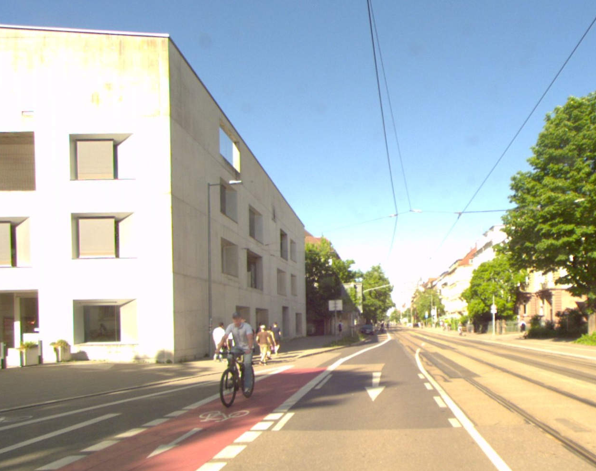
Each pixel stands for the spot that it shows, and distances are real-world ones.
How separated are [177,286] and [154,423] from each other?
12356mm

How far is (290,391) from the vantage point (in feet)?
35.0

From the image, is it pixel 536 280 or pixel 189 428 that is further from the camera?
pixel 536 280

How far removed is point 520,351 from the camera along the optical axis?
61.4 feet

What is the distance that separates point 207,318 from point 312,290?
1203 inches

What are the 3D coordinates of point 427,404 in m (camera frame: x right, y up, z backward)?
(2.48, -3.19, -7.65)

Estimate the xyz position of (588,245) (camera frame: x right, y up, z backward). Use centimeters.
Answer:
(1616, -24, -2197)

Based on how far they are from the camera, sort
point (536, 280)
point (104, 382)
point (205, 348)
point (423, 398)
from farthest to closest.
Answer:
point (536, 280), point (205, 348), point (104, 382), point (423, 398)

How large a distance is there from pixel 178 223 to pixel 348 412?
580 inches

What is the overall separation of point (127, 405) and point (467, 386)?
776cm

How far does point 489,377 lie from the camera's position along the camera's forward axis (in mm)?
10798

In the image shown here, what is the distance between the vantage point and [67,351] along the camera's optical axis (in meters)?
19.2

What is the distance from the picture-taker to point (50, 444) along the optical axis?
22.8 feet

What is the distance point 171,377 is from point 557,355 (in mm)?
15159

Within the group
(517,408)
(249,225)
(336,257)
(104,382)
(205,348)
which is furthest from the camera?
(336,257)

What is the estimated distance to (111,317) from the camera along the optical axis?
2444cm

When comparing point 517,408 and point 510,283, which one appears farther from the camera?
point 510,283

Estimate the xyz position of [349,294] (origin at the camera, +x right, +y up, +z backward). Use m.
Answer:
(4.95, -5.39, -40.15)

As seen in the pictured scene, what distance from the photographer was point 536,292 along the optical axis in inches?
1948

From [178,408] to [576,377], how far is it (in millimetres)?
9864

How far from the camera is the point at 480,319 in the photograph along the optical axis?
5494cm

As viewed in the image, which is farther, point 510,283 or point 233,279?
point 510,283

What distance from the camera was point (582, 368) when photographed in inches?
454
